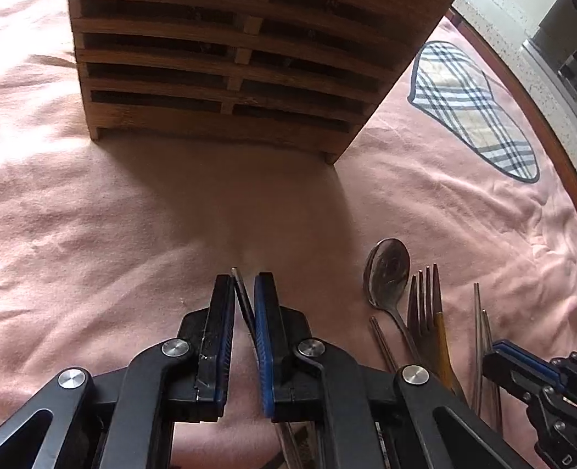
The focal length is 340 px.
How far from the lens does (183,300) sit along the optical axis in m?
0.132

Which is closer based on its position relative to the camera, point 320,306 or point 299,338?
point 299,338

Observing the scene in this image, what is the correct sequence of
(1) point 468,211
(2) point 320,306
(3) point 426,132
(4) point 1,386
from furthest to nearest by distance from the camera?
1. (3) point 426,132
2. (1) point 468,211
3. (2) point 320,306
4. (4) point 1,386

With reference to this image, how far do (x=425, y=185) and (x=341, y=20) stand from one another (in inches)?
5.47

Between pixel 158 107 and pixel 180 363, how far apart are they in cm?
11.6

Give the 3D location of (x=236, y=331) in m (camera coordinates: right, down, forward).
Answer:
(-0.021, 0.040, 0.135)

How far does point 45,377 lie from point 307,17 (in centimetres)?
16.9

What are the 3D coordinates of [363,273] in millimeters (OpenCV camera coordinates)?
(38, 20, 169)

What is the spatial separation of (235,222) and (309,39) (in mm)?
87

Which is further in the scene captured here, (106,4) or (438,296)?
(438,296)

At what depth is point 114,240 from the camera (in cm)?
13.0

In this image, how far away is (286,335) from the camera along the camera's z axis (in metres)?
0.086

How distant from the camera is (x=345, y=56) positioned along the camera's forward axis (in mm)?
126

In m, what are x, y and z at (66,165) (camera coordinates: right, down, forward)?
(-0.105, -0.031, 0.133)

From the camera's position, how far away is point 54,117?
0.457ft

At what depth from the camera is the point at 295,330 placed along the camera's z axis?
0.090 meters

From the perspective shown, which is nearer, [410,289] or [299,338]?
[299,338]

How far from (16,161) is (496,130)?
1.313 ft

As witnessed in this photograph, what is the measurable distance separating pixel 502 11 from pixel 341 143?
75.7 cm

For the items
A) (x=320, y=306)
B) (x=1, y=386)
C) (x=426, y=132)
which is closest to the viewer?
(x=1, y=386)

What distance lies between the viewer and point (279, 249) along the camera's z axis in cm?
15.8

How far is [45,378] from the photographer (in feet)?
0.313

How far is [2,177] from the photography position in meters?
0.116
